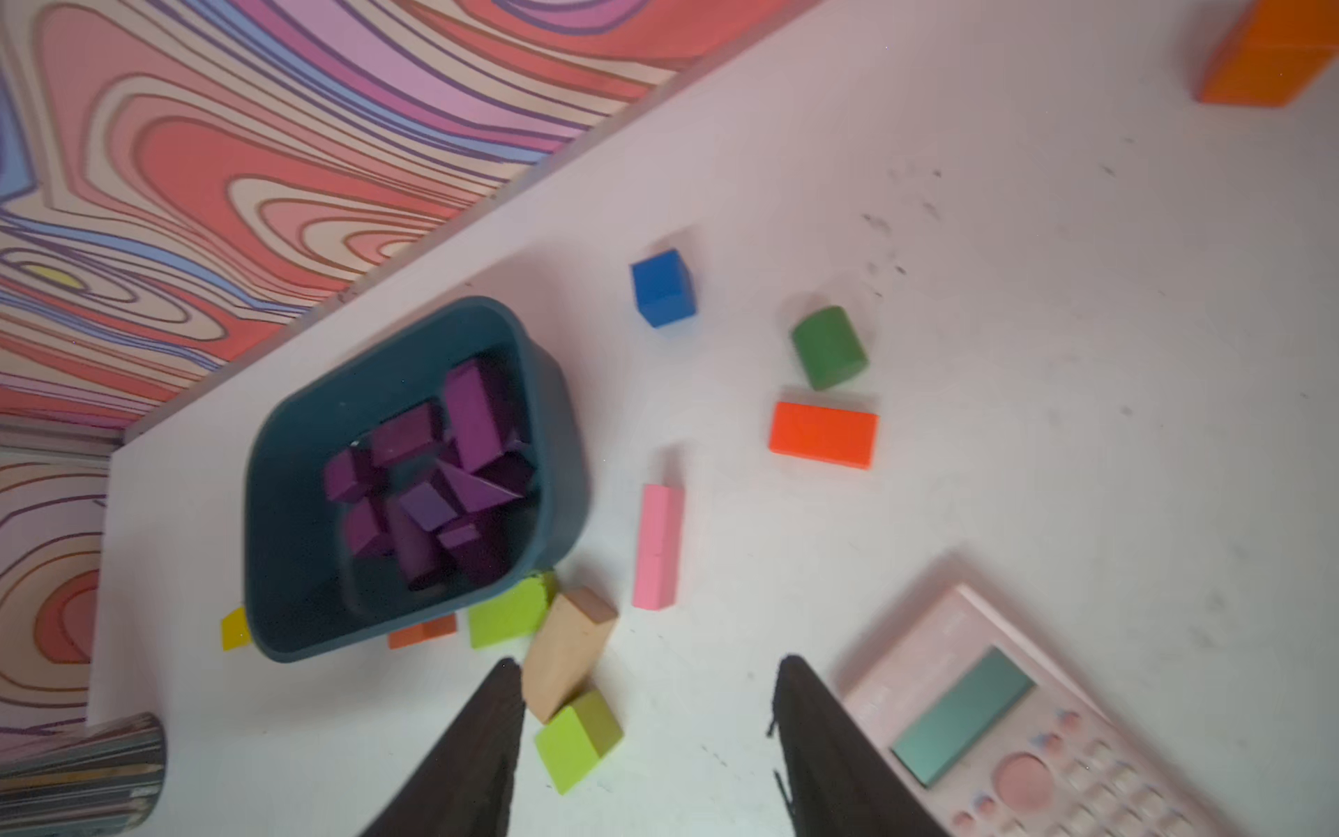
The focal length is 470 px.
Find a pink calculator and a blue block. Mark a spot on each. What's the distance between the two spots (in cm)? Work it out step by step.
Pink calculator: at (1006, 751), depth: about 19.2 cm
Blue block: at (662, 283), depth: about 27.7 cm
Offset in the image plane: about 24.5 cm
Depth offset = 27.7 - 19.2 = 8.5 cm
Distance = sqrt(offset in the image plane^2 + depth offset^2) = sqrt(24.5^2 + 8.5^2) = 25.9 cm
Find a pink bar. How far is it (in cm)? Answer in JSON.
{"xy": [662, 501], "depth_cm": 25.4}
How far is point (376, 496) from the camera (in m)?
0.368
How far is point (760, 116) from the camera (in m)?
0.309
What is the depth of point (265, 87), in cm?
30.9
